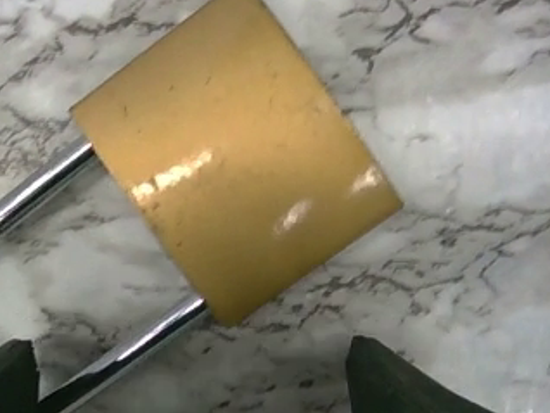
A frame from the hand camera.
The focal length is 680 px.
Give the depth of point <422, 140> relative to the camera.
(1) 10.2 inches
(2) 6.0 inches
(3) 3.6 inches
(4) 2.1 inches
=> 2
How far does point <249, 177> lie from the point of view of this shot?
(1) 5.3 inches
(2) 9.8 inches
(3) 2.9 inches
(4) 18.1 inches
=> 1
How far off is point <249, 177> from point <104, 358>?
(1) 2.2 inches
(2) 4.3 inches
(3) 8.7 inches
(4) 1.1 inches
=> 1
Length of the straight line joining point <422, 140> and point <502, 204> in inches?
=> 0.9 inches.
